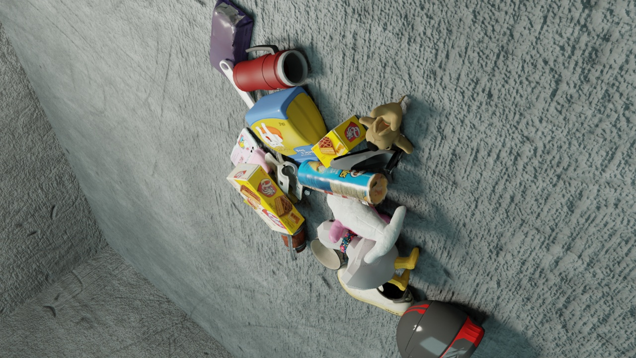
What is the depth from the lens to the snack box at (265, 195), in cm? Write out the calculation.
Edges: (237, 165), (295, 234)
Actual span across the line of sight ≈ 25.3 cm
Span in pixels = √((295 - 237)² + (234 - 165)²) = 90 px
Focal length ≈ 460 px
Distance = focal length × actual span / span in pixels = 460 × 25.3 / 90 = 129.3 cm
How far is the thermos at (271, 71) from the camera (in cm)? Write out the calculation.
Edges: (232, 70), (308, 65)
Actual span across the line of sight ≈ 17.9 cm
Span in pixels = √((308 - 232)² + (70 - 65)²) = 76 px
Distance = focal length × actual span / span in pixels = 460 × 17.9 / 76 = 108.3 cm
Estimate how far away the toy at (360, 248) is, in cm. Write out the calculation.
Edges: (316, 230), (417, 262)
Actual span across the line of sight ≈ 26.8 cm
Span in pixels = √((417 - 316)² + (262 - 230)²) = 106 px
Distance = focal length × actual span / span in pixels = 460 × 26.8 / 106 = 116.3 cm
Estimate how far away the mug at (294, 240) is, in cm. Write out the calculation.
Edges: (281, 233), (295, 260)
Actual span across the line of sight ≈ 9.4 cm
Span in pixels = √((295 - 281)² + (260 - 233)²) = 30 px
Distance = focal length × actual span / span in pixels = 460 × 9.4 / 30 = 144.1 cm
